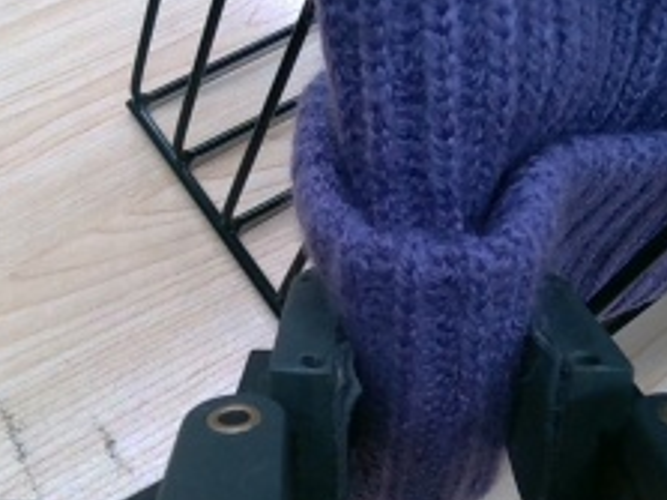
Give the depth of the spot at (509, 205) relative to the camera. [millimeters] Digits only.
74
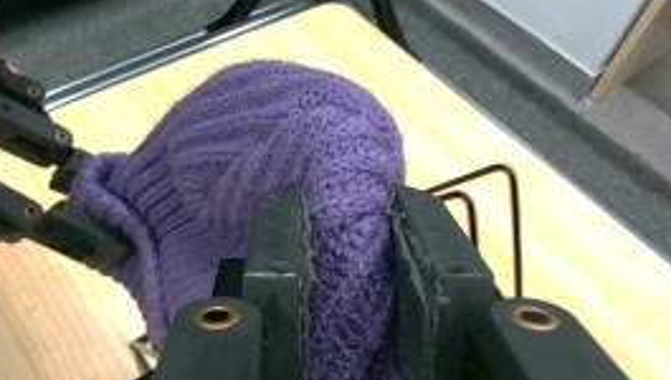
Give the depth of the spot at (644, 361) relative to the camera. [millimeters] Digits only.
385
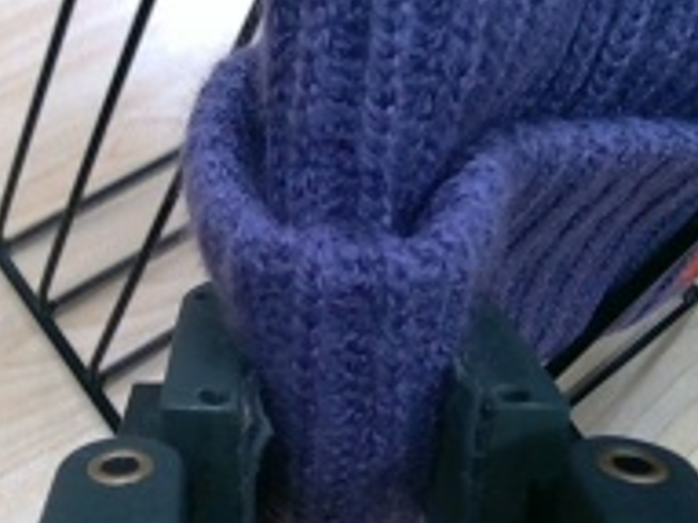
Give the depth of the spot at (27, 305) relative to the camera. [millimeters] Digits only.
248
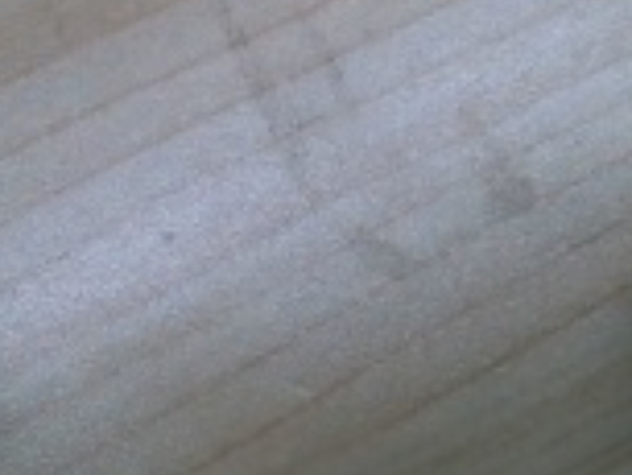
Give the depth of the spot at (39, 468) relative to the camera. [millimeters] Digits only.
93
